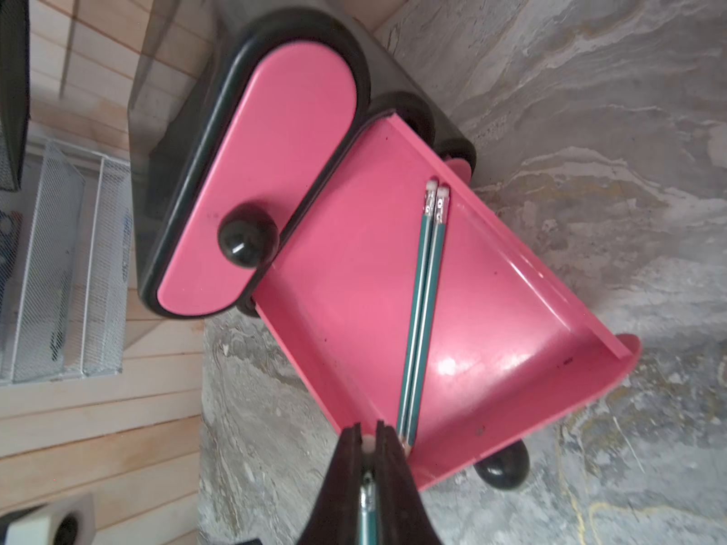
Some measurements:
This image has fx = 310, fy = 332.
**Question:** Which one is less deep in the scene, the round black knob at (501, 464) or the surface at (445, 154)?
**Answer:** The round black knob at (501, 464)

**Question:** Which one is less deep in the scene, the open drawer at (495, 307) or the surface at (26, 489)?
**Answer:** The open drawer at (495, 307)

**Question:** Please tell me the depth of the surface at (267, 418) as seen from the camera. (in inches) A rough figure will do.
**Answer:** Approximately 17 in

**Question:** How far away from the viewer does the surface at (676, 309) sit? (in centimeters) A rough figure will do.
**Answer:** Approximately 16 cm

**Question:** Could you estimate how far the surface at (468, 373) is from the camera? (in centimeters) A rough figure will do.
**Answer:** Approximately 19 cm

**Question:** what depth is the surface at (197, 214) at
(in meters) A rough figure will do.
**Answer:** Approximately 0.16 m

